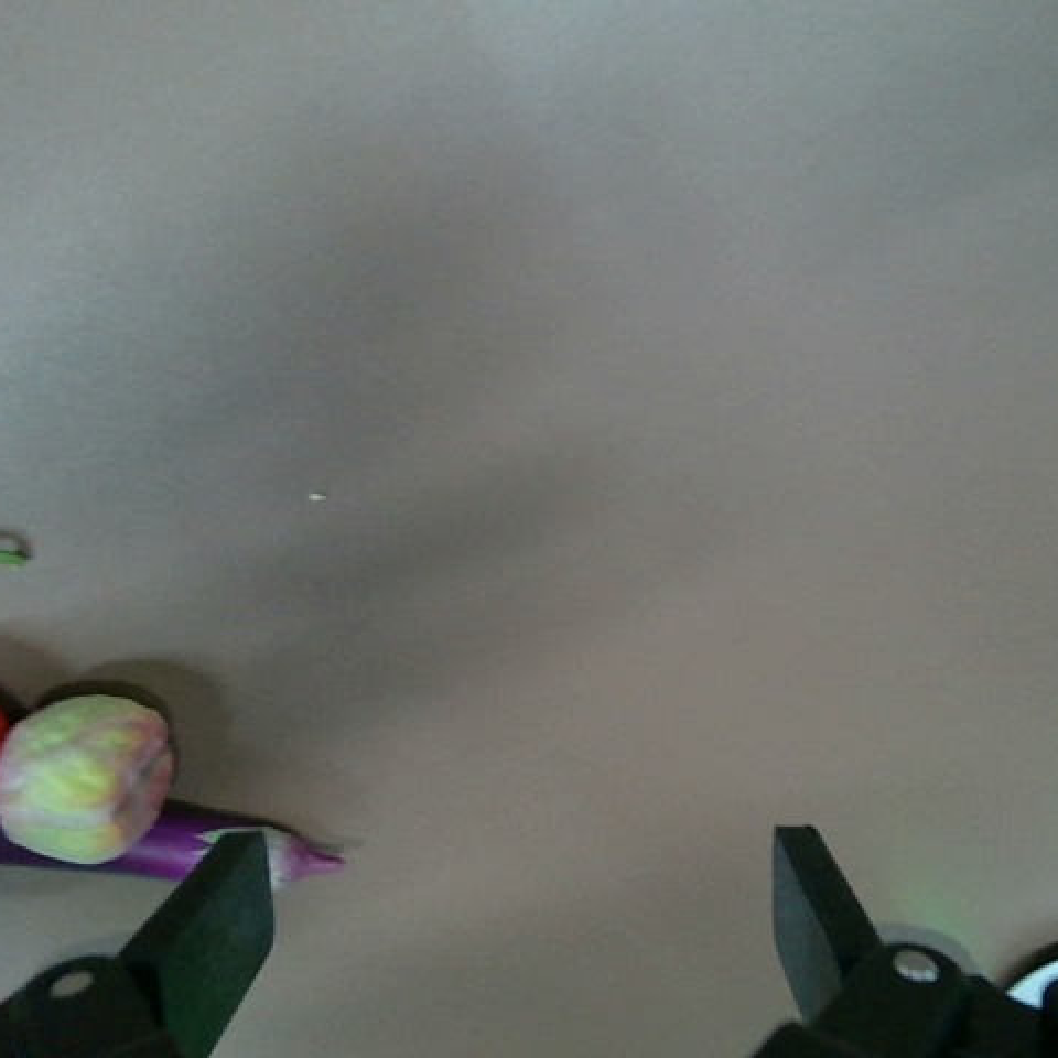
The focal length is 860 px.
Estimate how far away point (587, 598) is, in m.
0.411
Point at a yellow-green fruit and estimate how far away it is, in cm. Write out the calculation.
Pixel: (84, 765)
Opposite edges: (84, 697), (84, 862)
Apparent span = 862 - 697 = 165 px
Physical span ≈ 7.5 cm
Depth = focal length × physical span / apparent span = 860 × 7.5 / 165 = 39.1 cm
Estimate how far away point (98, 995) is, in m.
0.101
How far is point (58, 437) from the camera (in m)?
0.357
